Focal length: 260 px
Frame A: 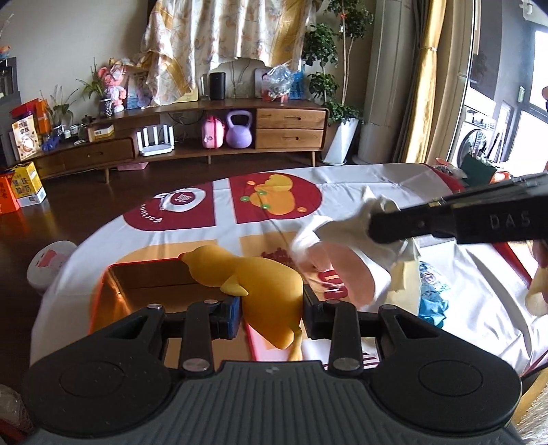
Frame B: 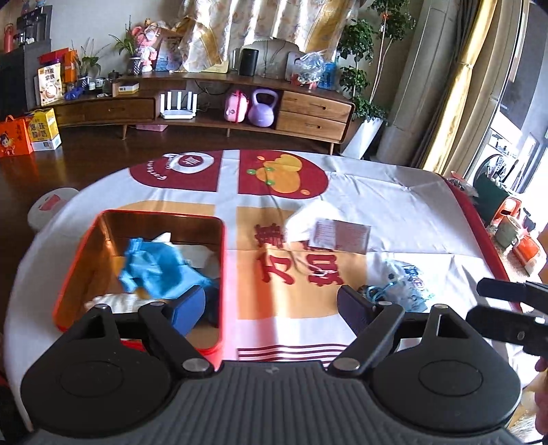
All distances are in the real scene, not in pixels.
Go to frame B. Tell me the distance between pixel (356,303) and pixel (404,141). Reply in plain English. Best guess: 201 centimetres.
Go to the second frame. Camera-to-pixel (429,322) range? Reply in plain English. It's 7 centimetres away.
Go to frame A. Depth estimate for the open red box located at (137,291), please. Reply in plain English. It's 33 centimetres away.
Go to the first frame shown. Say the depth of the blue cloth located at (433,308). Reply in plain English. About 28 centimetres from the camera.
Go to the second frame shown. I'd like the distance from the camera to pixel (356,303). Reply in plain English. Roughly 11 centimetres.
